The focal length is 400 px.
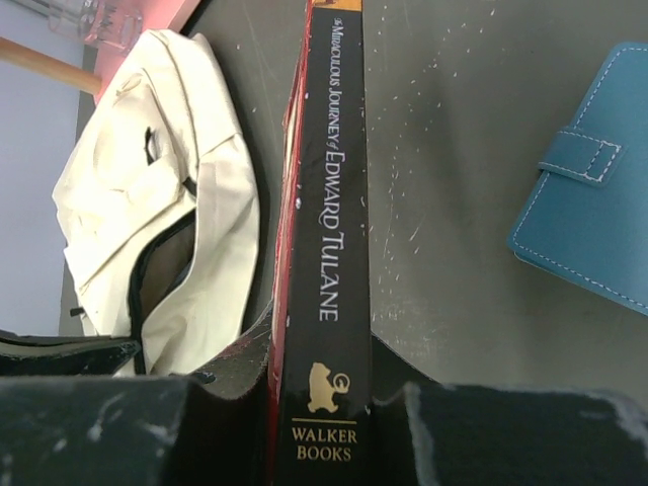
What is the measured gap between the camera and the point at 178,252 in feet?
1.296

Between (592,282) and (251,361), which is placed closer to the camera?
(251,361)

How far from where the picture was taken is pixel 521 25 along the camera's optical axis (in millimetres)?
230

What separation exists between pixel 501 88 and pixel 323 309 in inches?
8.65

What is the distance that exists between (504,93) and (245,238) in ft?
0.722

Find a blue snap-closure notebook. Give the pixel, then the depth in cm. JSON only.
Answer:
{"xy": [592, 233], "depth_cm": 17.6}

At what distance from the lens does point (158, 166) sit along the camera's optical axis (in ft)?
1.244

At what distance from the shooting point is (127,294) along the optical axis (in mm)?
402

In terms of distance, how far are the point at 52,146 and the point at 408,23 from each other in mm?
770

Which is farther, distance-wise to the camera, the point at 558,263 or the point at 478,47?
the point at 478,47

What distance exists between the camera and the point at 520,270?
8.49 inches

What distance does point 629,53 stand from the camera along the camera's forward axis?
174 mm

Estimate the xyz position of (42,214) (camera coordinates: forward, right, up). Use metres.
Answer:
(0.748, -0.538, 0.062)

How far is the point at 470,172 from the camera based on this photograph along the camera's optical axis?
0.241 meters

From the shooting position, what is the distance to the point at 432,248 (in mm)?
251

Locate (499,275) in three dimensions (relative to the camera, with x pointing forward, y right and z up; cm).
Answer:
(22.3, 9.9, -1.7)

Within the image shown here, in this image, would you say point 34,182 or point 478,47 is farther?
point 34,182

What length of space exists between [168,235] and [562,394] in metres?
0.393
